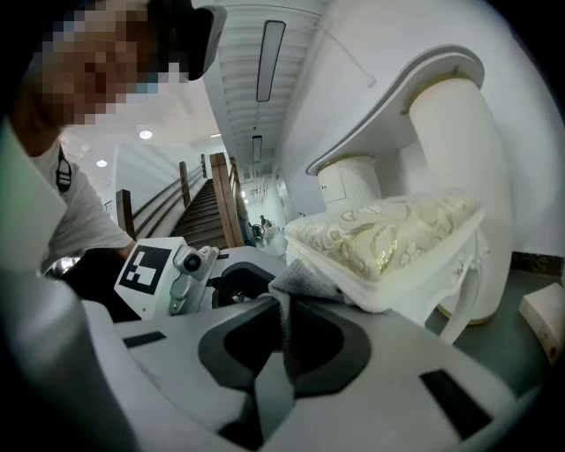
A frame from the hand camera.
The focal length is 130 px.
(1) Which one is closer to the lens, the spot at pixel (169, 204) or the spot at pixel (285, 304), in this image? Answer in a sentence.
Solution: Weighing the spot at pixel (169, 204) against the spot at pixel (285, 304) for camera distance, the nearer is the spot at pixel (285, 304).
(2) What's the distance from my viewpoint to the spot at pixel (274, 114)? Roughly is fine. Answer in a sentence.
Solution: Measured from the camera, the spot at pixel (274, 114) is 2.11 metres away.
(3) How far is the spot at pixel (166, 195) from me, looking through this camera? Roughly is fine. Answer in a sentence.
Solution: Looking through the camera, the spot at pixel (166, 195) is about 2.15 metres away.
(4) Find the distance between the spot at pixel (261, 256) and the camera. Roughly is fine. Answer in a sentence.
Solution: The spot at pixel (261, 256) has a depth from the camera of 0.14 metres.
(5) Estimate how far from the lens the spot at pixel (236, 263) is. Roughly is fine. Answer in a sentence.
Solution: The camera sees the spot at pixel (236, 263) at a depth of 0.13 metres.
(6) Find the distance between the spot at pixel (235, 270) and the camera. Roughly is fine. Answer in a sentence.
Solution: Seen from the camera, the spot at pixel (235, 270) lies at a depth of 0.13 metres.
